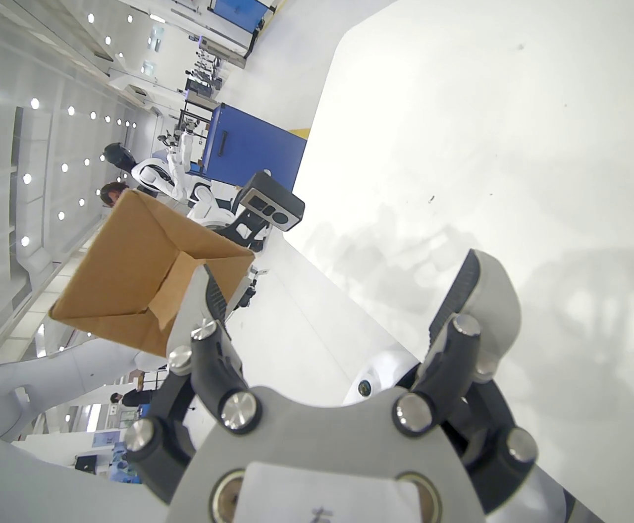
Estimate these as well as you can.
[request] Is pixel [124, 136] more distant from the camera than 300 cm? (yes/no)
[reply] Yes
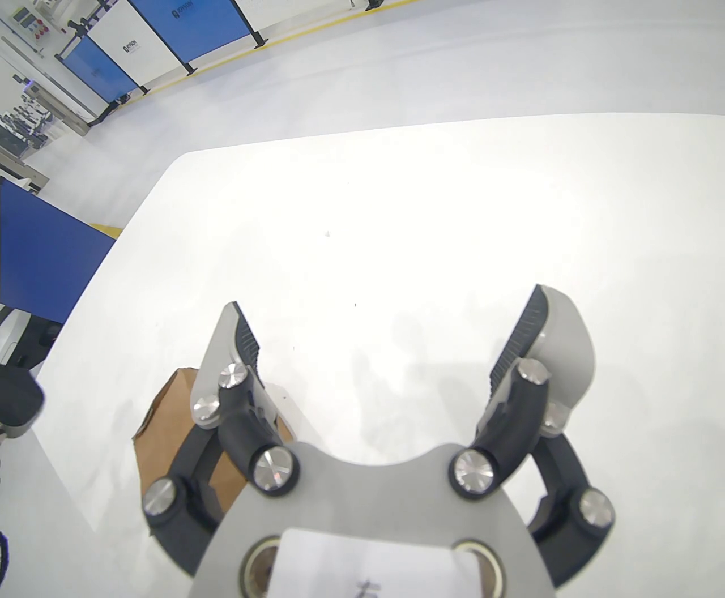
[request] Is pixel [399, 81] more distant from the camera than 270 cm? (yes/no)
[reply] No
